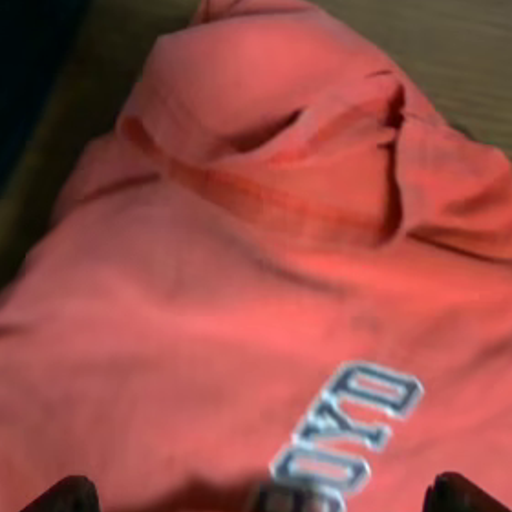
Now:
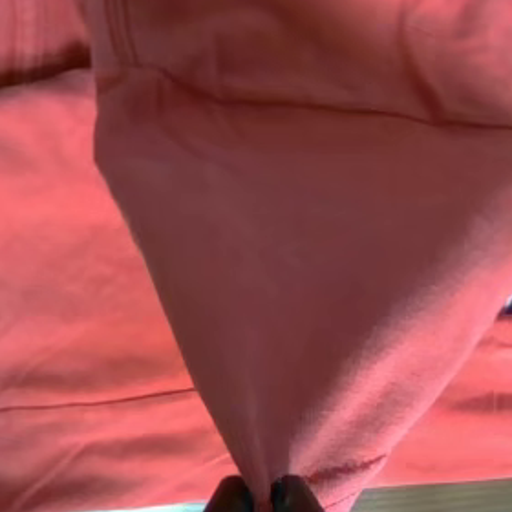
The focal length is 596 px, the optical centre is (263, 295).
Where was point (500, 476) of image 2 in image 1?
out of view
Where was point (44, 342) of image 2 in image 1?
out of view
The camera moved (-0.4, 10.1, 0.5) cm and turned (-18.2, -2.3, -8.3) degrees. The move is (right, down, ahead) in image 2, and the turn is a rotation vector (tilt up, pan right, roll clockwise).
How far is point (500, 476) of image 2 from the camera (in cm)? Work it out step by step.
In image 1: out of view, so can't triangulate
Depth by eye ≈ 37.2 cm
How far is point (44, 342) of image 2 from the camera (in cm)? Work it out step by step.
In image 1: out of view, so can't triangulate
Depth by eye ≈ 26.4 cm
